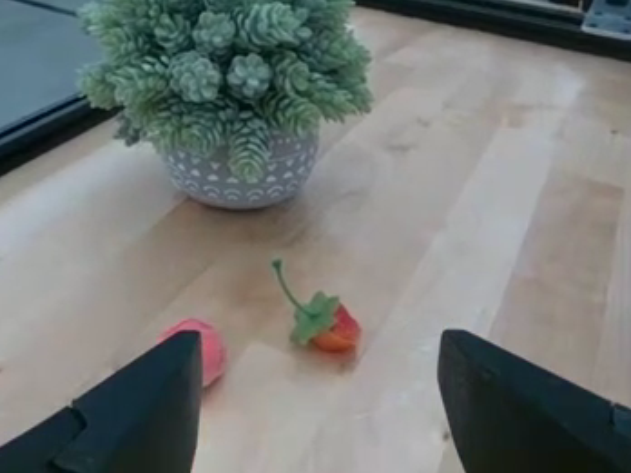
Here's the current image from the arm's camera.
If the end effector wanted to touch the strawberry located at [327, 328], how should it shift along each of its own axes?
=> right: 0.013 m, down: 0.060 m, forward: 0.133 m
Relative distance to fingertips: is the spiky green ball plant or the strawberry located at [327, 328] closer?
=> strawberry
